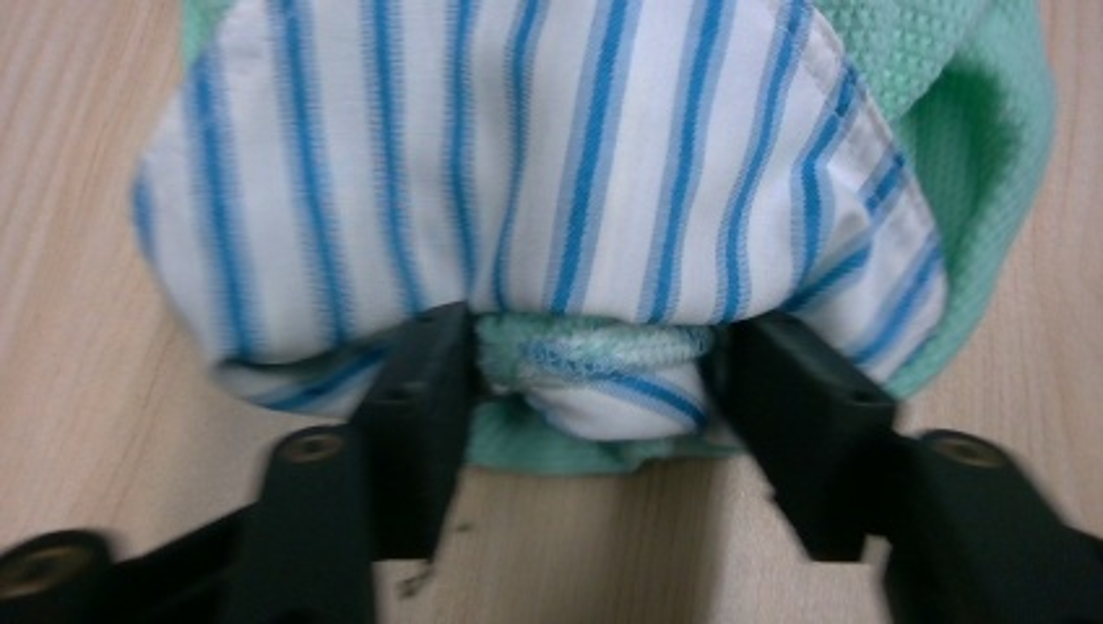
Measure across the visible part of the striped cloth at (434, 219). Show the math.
Physical span ≈ 11.8 cm
Edge pixels: (136, 219), (930, 219)
Span in the image = 930 - 136 = 794 px
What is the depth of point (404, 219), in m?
0.084
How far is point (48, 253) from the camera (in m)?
0.117
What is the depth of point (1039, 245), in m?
0.116
